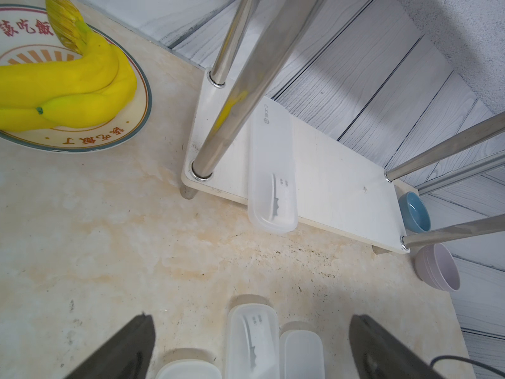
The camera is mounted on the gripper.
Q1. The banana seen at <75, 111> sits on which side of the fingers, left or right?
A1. Left

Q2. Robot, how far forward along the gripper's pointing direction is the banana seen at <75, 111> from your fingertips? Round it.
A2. 17 cm

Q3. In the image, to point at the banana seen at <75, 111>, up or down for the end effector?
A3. Up

